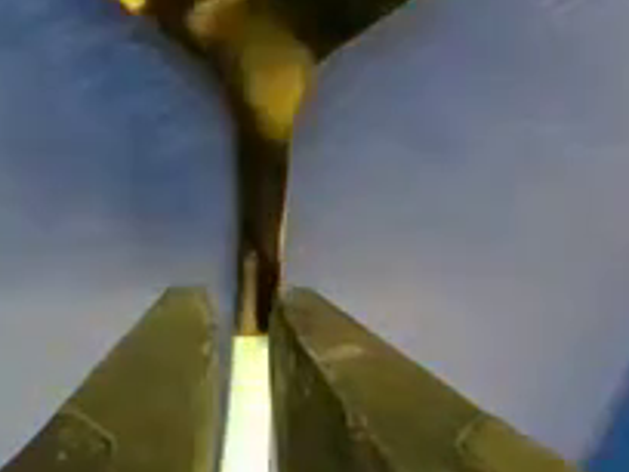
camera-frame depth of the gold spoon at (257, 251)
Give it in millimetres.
113 mm.

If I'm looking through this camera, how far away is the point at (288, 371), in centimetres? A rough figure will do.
9 cm.

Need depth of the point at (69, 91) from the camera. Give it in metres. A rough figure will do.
0.10 m.

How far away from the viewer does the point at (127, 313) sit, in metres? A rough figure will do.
0.12 m.

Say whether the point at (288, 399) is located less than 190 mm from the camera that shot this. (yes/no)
Yes.

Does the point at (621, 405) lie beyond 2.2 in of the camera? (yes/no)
Yes.

